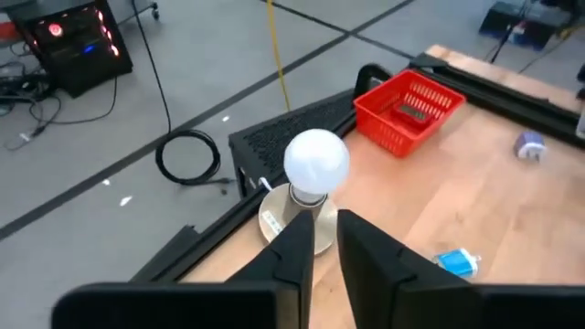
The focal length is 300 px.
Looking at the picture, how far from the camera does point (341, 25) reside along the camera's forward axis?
2.769 m

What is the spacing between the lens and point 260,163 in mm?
813

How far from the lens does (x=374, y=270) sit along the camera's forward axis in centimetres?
6.8

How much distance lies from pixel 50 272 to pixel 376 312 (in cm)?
152.4

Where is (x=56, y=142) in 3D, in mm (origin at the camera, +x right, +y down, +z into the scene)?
(-1315, -140, 1611)

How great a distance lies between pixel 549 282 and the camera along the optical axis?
328mm

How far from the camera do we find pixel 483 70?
2.003 ft

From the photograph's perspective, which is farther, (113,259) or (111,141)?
(111,141)

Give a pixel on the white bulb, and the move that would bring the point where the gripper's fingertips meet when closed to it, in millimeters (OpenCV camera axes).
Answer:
(316, 164), offset (8, -21, 132)

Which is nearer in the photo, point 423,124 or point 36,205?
point 423,124

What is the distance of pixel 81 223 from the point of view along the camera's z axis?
1.305m

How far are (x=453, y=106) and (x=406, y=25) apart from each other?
2771 mm

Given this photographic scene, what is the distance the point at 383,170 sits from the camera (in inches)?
17.03

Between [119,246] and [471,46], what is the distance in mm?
2974

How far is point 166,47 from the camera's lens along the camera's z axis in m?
2.352

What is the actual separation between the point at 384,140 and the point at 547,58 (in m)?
2.964

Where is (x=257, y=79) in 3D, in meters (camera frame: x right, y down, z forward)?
(-0.266, -0.618, 2.087)

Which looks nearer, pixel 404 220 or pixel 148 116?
pixel 404 220
